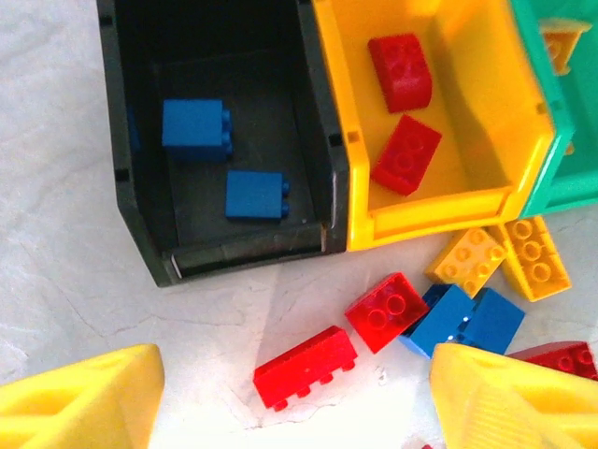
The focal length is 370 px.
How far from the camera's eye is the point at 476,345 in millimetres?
248

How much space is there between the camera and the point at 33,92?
269 mm

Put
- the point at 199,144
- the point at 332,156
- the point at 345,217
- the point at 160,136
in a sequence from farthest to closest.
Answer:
the point at 160,136 > the point at 199,144 > the point at 345,217 > the point at 332,156

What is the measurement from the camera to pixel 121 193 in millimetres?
184

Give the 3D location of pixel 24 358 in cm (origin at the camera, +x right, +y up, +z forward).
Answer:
(-17.5, -8.7, 23.7)

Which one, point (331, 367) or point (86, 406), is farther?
point (331, 367)

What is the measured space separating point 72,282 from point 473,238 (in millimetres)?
277

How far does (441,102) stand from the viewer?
0.29 meters

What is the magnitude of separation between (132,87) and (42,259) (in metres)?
0.14

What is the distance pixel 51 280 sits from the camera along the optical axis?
0.25m

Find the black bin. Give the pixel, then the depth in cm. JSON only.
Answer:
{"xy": [141, 234], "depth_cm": 19.6}

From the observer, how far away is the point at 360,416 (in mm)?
247

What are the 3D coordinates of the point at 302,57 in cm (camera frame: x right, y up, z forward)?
(0.5, 10.0, 21.7)

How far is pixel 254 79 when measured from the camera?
28.3 centimetres

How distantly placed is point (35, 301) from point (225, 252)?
139 mm

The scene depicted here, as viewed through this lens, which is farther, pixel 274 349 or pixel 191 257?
pixel 274 349

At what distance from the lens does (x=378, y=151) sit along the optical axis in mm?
277

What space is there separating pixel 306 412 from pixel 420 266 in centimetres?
13.1
